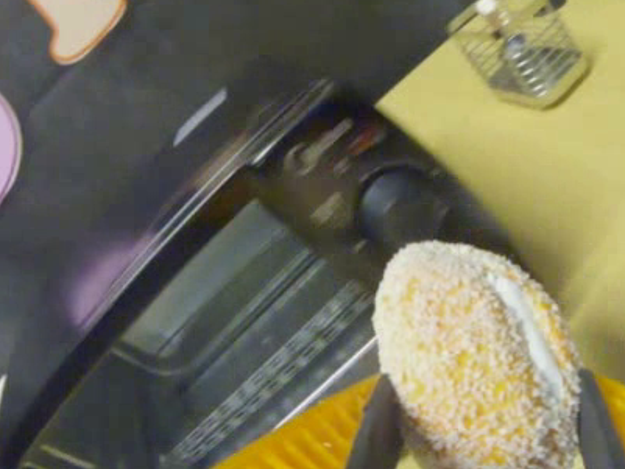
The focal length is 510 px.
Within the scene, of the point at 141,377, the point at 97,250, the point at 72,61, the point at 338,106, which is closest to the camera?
the point at 338,106

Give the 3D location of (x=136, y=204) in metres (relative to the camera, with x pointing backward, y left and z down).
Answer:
(-0.686, 0.250, -0.040)

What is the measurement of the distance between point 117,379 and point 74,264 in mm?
389

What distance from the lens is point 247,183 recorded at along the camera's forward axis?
0.617ft

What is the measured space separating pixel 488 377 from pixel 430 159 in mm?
104

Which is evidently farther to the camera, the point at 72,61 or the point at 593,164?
the point at 72,61

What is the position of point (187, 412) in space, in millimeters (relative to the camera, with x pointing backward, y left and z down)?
(-373, 108, 156)

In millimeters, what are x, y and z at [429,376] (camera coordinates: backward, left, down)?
(-127, -28, 43)

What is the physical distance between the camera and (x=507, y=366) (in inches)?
4.54

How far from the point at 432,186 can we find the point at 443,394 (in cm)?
9.6

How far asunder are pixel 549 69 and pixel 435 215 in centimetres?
26.4

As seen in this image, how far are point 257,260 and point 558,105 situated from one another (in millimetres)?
293

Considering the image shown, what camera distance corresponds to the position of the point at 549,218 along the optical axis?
0.309m

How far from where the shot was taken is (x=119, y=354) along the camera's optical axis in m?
0.404

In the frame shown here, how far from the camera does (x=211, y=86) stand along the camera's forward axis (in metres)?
0.640

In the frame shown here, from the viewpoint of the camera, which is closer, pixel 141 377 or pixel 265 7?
pixel 141 377

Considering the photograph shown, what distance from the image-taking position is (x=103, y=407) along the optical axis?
33.1 centimetres

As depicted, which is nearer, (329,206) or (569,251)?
(329,206)

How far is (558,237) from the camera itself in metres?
0.294

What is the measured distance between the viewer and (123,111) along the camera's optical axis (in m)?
0.626

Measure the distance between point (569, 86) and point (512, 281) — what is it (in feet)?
1.069

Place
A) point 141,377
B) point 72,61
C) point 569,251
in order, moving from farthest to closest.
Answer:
point 72,61
point 141,377
point 569,251

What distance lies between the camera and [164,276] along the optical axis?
19.7 cm
